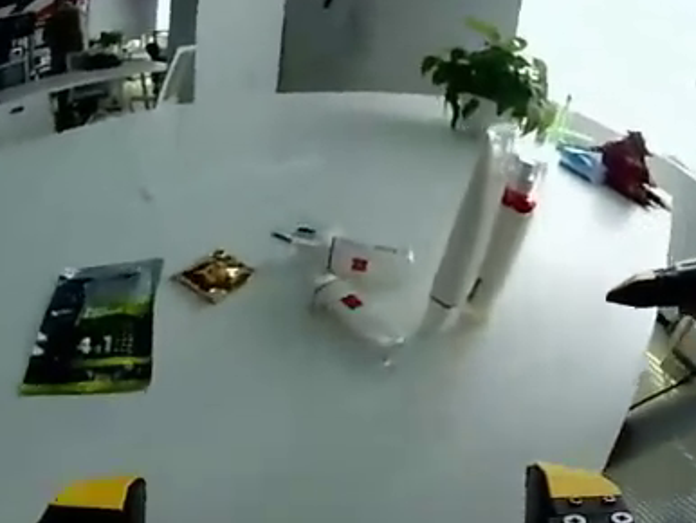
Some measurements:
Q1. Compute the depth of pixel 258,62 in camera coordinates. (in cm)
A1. roughly 269.4 cm

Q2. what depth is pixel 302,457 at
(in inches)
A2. roughly 8.6 in

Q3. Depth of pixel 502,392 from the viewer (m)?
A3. roughly 0.285 m

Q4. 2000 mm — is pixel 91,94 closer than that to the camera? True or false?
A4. false

